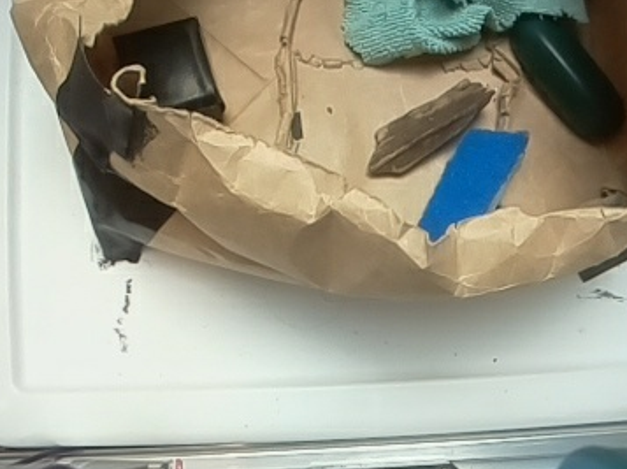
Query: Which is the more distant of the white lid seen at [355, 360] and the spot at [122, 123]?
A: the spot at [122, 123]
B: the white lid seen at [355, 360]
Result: B: the white lid seen at [355, 360]
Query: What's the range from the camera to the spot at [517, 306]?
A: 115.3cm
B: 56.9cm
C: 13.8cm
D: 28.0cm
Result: D: 28.0cm
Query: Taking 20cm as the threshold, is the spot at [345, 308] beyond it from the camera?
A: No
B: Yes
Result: B: Yes
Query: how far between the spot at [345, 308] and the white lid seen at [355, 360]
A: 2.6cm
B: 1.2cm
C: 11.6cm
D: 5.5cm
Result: A: 2.6cm
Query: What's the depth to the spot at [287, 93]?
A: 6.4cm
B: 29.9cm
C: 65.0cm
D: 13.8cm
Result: B: 29.9cm
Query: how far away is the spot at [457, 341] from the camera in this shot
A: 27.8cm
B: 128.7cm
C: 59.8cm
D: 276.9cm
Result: A: 27.8cm
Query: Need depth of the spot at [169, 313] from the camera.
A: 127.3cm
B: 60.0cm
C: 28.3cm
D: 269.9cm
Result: C: 28.3cm
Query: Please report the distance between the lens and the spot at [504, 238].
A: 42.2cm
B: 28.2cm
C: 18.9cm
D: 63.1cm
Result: C: 18.9cm
